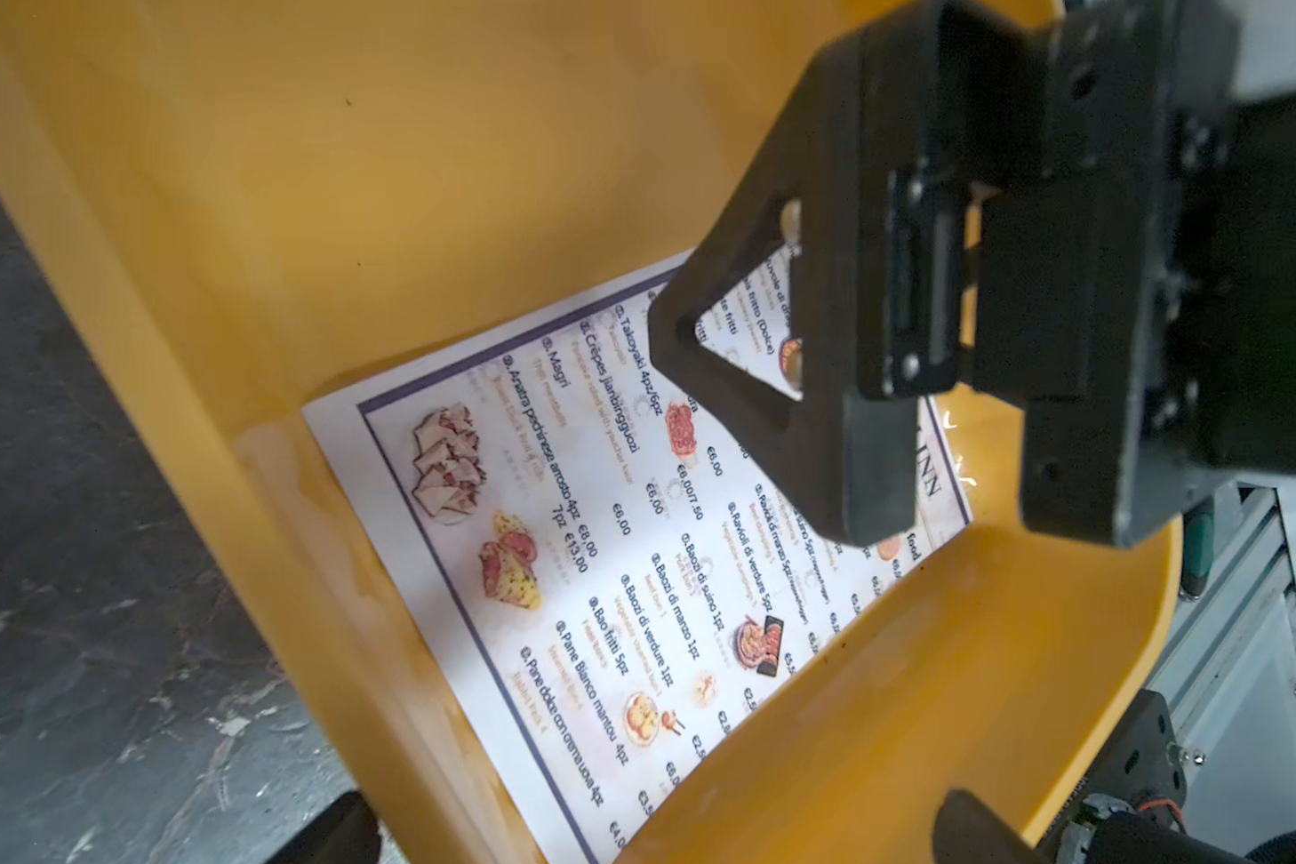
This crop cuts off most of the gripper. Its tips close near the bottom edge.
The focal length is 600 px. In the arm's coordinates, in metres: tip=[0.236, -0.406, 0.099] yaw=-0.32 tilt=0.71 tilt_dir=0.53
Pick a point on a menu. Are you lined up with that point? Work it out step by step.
Menu: pixel (620, 590)
Spot straight below the gripper: (508, 695)
Offset right in the image ≈ 0.034 m
Offset up in the image ≈ 0.025 m
Image right, in the arm's axes = (cos(yaw), sin(yaw)) = (cos(-0.32), sin(-0.32)) = (0.949, -0.315)
Image up, in the arm's axes = (-sin(yaw), cos(yaw)) = (0.315, 0.949)
Move = offset right · image right + offset up · image up = 0.034 · (0.949, -0.315) + 0.025 · (0.315, 0.949) = (0.040, 0.013) m
Target = tip + move = (0.236, -0.406) + (0.040, 0.013) = (0.276, -0.393) m
Length of the move = √(0.040² + 0.013²) = 0.042 m
Lined up (within 0.02 m)? 0.042 ≥ 0.02, so no
